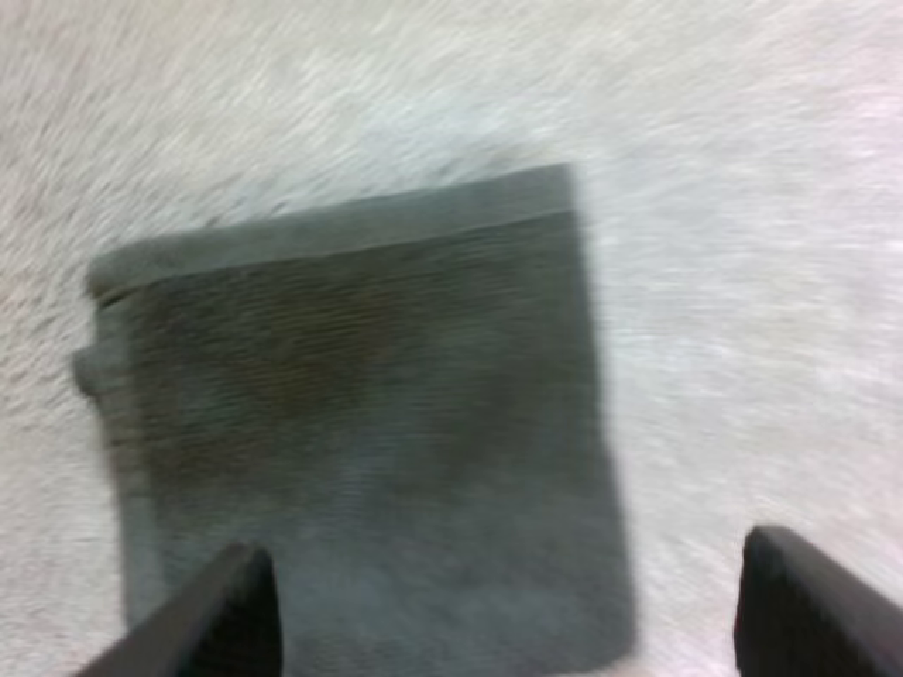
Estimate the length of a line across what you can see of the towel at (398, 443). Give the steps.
Actual span ≈ 14.7 cm
Edges: (118, 485), (602, 414)
Span in pixels = √((602 − 118)² + (485 − 414)²) = 489 px
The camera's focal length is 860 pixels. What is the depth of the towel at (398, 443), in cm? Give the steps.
Distance = focal length × actual span / span in pixels = 860 × 14.7 / 489 = 25.9 cm
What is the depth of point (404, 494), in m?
0.255
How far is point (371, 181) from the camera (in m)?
0.261
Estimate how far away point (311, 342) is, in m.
0.247
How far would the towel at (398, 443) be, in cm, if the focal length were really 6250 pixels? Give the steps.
Distance = focal length × actual span / span in pixels = 6250 × 14.7 / 489 = 187.9 cm
